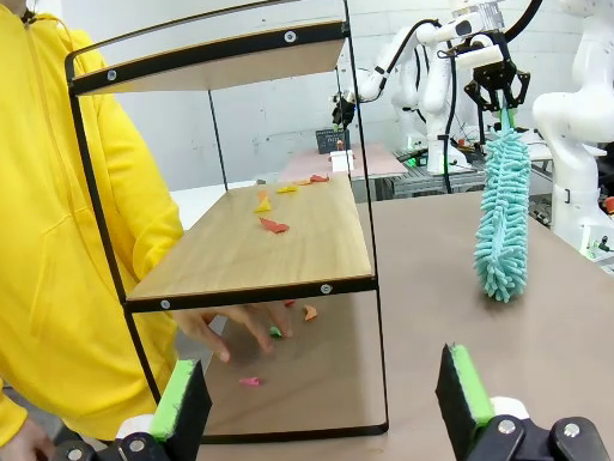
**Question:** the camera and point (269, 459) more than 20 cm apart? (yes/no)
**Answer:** Yes

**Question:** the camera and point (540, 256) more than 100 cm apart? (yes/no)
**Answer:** No

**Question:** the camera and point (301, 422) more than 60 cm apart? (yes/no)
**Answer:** No

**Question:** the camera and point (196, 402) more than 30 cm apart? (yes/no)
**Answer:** No

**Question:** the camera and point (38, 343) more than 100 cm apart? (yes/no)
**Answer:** No

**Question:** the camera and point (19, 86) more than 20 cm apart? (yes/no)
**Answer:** Yes

